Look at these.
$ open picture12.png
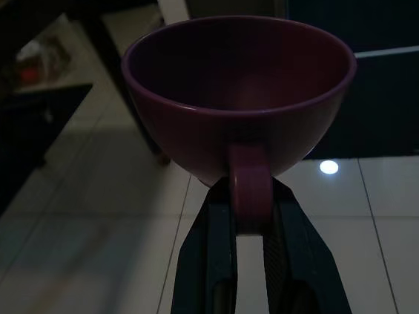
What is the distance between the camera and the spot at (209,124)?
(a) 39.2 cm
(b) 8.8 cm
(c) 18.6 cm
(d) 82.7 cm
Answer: b
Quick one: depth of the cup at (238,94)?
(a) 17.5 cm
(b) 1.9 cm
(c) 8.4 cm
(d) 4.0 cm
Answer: a
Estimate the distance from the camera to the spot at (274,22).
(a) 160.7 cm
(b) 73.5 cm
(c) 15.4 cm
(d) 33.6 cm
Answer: c
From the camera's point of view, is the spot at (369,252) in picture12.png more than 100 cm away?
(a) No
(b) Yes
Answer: a
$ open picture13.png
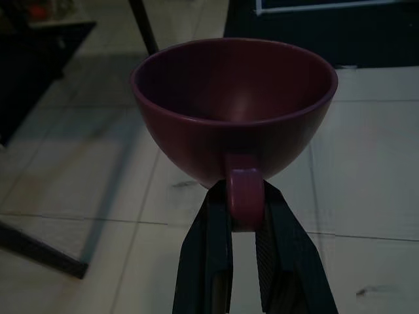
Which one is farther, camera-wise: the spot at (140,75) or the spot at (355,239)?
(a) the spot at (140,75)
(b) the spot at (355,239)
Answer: b
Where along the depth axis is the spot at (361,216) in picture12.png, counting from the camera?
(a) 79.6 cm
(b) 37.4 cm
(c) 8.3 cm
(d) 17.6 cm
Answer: a
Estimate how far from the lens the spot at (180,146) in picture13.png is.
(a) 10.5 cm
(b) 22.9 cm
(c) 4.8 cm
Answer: a
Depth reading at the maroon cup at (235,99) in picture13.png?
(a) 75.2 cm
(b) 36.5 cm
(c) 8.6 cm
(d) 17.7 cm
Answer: d
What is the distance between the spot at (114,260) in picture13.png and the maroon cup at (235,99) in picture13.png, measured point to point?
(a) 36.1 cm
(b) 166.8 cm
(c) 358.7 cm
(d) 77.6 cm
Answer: d
